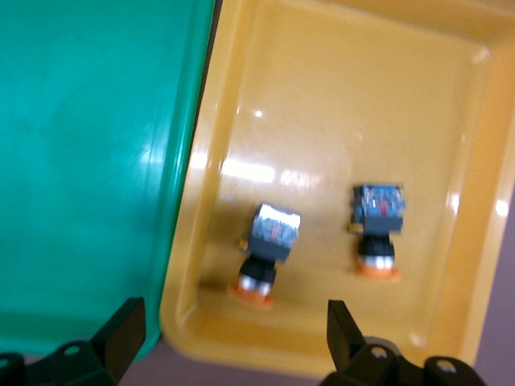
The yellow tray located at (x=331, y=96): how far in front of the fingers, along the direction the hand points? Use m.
roughly 0.124 meters
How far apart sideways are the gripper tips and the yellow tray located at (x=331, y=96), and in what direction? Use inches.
right 3.0 inches
